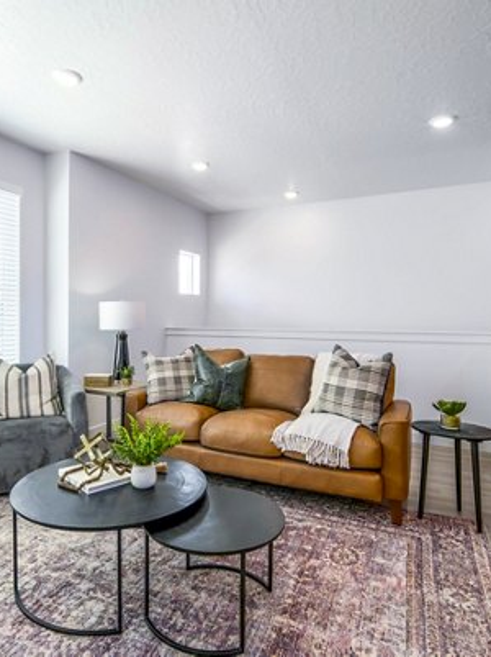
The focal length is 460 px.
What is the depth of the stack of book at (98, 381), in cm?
385.5
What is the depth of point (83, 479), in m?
1.99
